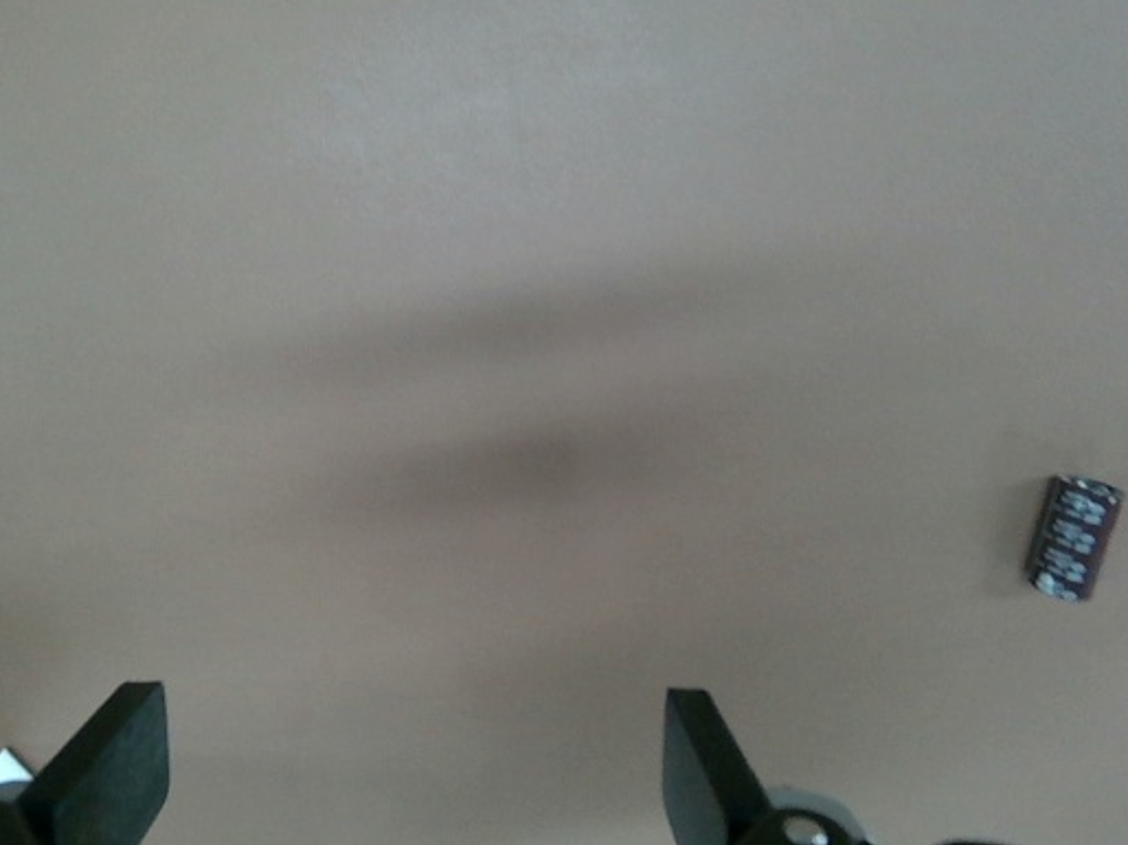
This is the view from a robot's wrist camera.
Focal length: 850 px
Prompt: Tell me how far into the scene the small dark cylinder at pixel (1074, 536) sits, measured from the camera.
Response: 0.438 m from the camera.

